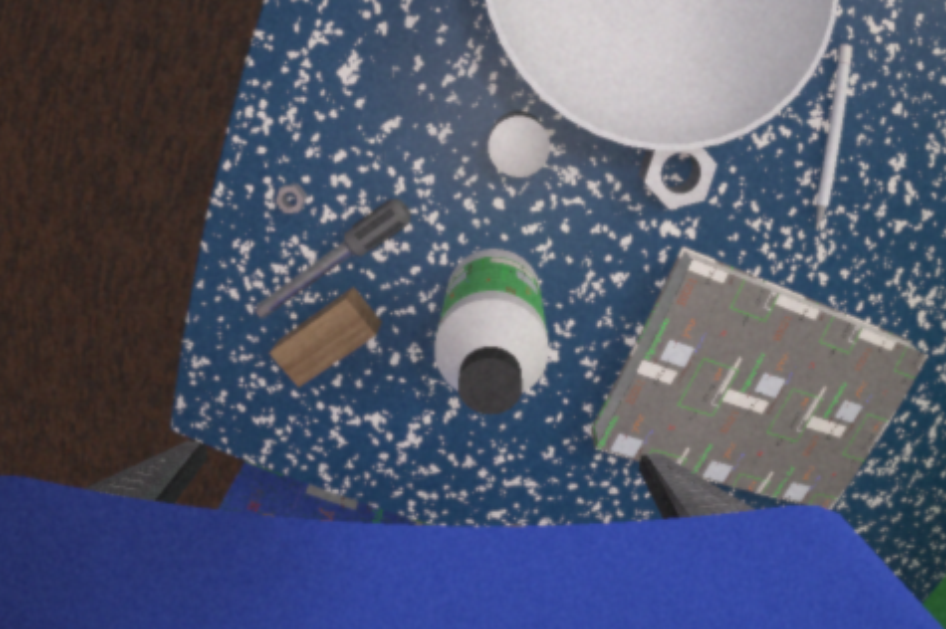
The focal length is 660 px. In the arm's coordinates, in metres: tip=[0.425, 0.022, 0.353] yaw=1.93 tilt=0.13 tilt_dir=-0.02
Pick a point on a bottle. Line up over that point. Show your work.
Bottle: pixel (492, 331)
Where the gripper would land: (472, 196)
Error right in the picture ≈ 0.015 m
Error up in the picture ≈ -0.043 m
Picture right, in the arm's axes = (cos(yaw), sin(yaw)) = (cos(1.93), sin(1.93)) = (-0.352, 0.936)
Picture up, in the arm's axes = (-sin(yaw), cos(yaw)) = (-0.936, -0.352)
Move = error right × picture right + error up × picture up = 0.015 × (-0.352, 0.936) + (-0.043) × (-0.936, -0.352) = (0.035, 0.029) m
New position = tip + move = (0.425, 0.022) + (0.035, 0.029) = (0.460, 0.051) m
Distance to move = √(0.035² + 0.029²) = 0.045 m
Lined up before the move (within 0.02 m)? 0.045 ≥ 0.02, so no
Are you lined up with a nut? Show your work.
Nut: pixel (283, 198)
Where the gripper would land: (472, 196)
Error right in the picture ≈ -0.117 m
Error up in the picture ≈ -0.003 m
Picture right, in the arm's axes = (cos(yaw), sin(yaw)) = (cos(1.93), sin(1.93)) = (-0.352, 0.936)
Picture up, in the arm's axes = (-sin(yaw), cos(yaw)) = (-0.936, -0.352)
Move = error right × picture right + error up × picture up = -0.117 × (-0.352, 0.936) + (-0.003) × (-0.936, -0.352) = (0.044, -0.108) m
New position = tip + move = (0.425, 0.022) + (0.044, -0.108) = (0.469, -0.086) m
Distance to move = √(0.044² + (-0.108)²) = 0.117 m
Lined up (within 0.02 m)? 0.117 ≥ 0.02, so no
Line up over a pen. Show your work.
Pen: pixel (833, 130)
Where the gripper would land: (472, 196)
Error right in the picture ≈ 0.225 m
Error up in the picture ≈ 0.053 m
Picture right, in the arm's axes = (cos(yaw), sin(yaw)) = (cos(1.93), sin(1.93)) = (-0.352, 0.936)
Picture up, in the arm's axes = (-sin(yaw), cos(yaw)) = (-0.936, -0.352)
Move = error right × picture right + error up × picture up = 0.225 × (-0.352, 0.936) + 0.053 × (-0.936, -0.352) = (-0.129, 0.192) m
New position = tip + move = (0.425, 0.022) + (-0.129, 0.192) = (0.296, 0.214) m
Distance to move = √((-0.129)² + 0.192²) = 0.231 m
Lined up before the move (within 0.02 m)? 0.231 ≥ 0.02, so no
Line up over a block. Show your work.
Block: pixel (325, 337)
Where the gripper would land: (472, 196)
Error right in the picture ≈ -0.089 m
Error up in the picture ≈ -0.087 m
Picture right, in the arm's axes = (cos(yaw), sin(yaw)) = (cos(1.93), sin(1.93)) = (-0.352, 0.936)
Picture up, in the arm's axes = (-sin(yaw), cos(yaw)) = (-0.936, -0.352)
Move = error right × picture right + error up × picture up = -0.089 × (-0.352, 0.936) + (-0.087) × (-0.936, -0.352) = (0.113, -0.053) m
New position = tip + move = (0.425, 0.022) + (0.113, -0.053) = (0.538, -0.031) m
Distance to move = √(0.113² + (-0.053)²) = 0.125 m
Lined up before the move (within 0.02 m)? 0.125 ≥ 0.02, so no
